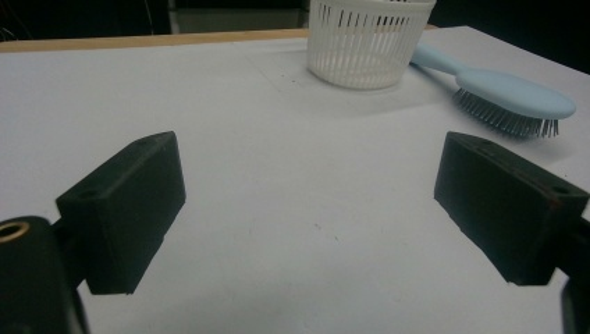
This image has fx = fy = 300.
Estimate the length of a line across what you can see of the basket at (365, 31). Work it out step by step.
Physical size ≈ 11.9 cm
Opposite edges: (308, 44), (415, 44)
Size in the image = 415 - 308 = 107 px
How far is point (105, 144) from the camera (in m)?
0.223
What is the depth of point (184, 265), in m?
0.159
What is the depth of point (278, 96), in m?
0.314
